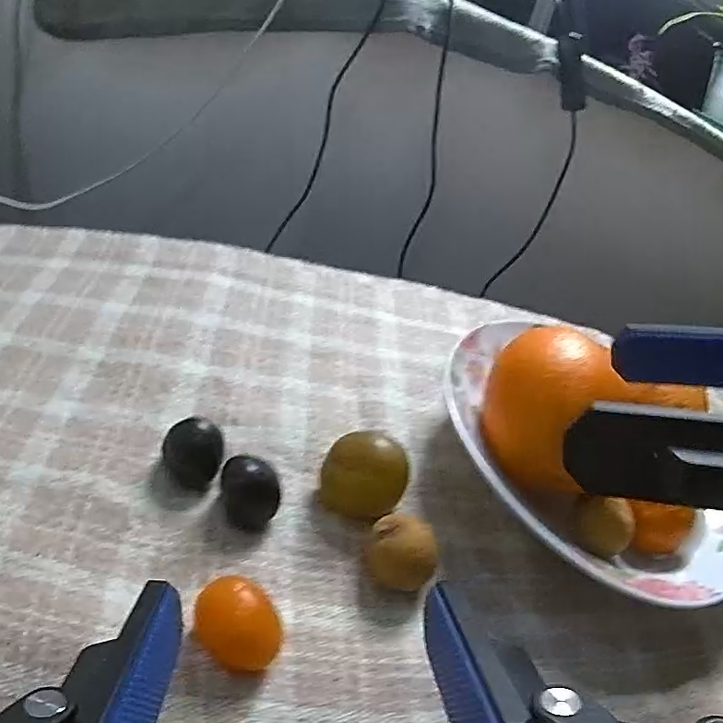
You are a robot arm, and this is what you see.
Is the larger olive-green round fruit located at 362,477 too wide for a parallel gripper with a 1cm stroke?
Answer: Yes.
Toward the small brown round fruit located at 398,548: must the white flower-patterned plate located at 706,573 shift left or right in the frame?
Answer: Left.
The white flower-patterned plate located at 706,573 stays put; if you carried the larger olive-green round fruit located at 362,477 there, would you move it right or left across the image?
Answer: Right.
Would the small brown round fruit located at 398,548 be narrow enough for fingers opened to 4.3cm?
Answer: Yes.
